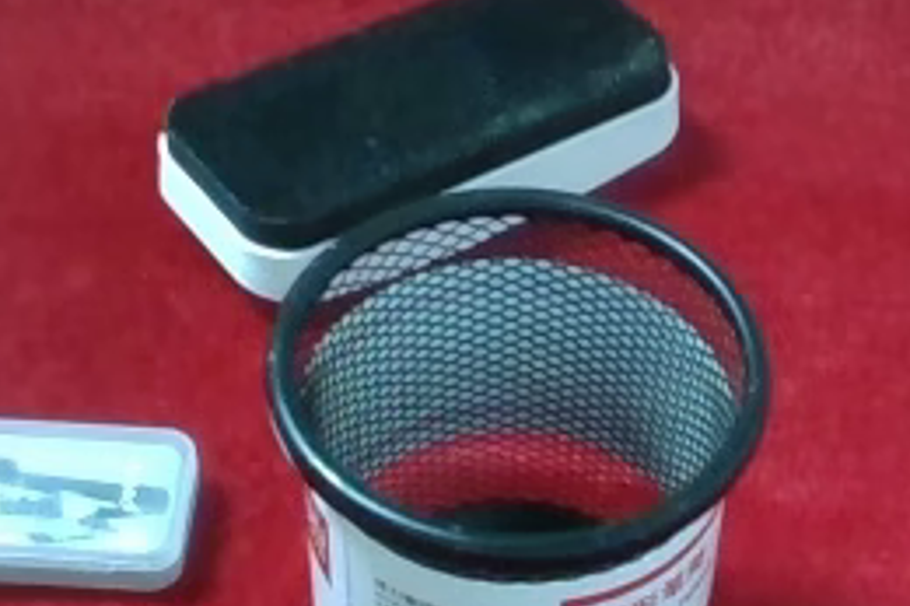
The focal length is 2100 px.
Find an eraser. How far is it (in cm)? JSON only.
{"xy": [519, 78], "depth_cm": 52.4}
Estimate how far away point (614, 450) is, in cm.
44.1
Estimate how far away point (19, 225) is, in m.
0.52
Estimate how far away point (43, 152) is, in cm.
53.3
